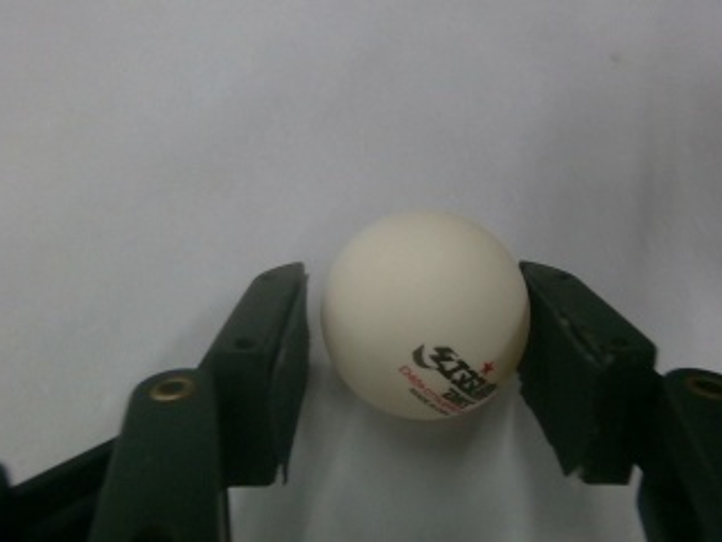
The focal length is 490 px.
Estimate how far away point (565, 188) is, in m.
0.150
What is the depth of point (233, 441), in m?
0.068
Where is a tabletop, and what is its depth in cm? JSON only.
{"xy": [111, 136], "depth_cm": 14.0}
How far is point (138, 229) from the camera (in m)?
0.124
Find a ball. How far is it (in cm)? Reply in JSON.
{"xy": [425, 312], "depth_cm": 6.8}
